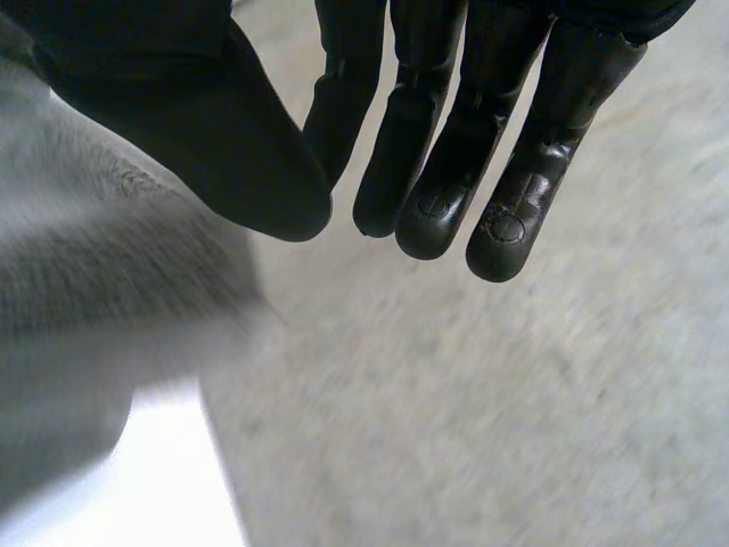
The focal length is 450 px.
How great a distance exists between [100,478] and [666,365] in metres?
0.766

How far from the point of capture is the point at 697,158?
0.690 meters

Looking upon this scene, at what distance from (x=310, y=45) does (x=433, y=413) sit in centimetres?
70.5

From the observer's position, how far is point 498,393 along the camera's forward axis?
68.2 centimetres

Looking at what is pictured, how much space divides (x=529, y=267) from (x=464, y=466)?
32.1 centimetres

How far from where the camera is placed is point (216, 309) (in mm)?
794

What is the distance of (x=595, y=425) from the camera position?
65.0 centimetres

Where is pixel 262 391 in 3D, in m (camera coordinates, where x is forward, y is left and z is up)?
(0.752, 0.164, -0.204)

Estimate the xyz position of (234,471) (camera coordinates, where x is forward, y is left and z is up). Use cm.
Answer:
(73.7, 20.8, -33.2)

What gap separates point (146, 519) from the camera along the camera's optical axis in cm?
53.7

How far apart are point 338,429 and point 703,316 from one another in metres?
0.573

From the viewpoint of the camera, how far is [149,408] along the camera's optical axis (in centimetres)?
62.8

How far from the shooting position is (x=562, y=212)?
2.337ft

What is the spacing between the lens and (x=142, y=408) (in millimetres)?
616

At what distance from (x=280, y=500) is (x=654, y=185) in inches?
30.41

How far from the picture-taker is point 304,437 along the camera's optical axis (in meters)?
0.726

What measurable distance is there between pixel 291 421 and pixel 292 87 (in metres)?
0.604

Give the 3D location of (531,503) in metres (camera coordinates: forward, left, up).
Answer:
(0.647, -0.248, -0.339)
